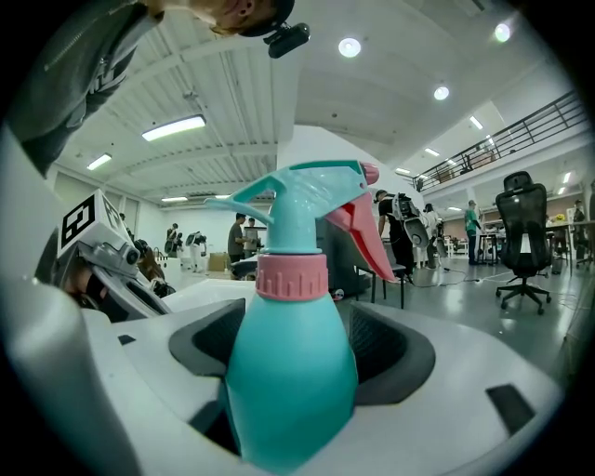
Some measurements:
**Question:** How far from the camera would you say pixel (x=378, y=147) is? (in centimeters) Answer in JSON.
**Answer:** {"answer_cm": 526.9}

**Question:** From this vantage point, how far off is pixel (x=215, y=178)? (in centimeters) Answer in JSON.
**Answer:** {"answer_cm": 363.5}

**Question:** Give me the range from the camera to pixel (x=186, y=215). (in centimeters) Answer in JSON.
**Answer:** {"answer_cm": 453.4}

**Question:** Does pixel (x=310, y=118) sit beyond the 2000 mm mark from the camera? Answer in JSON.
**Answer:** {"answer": true}

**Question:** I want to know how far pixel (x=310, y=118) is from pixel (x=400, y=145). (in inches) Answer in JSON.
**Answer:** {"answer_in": 157.5}

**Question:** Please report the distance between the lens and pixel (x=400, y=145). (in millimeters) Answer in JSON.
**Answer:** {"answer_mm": 4654}

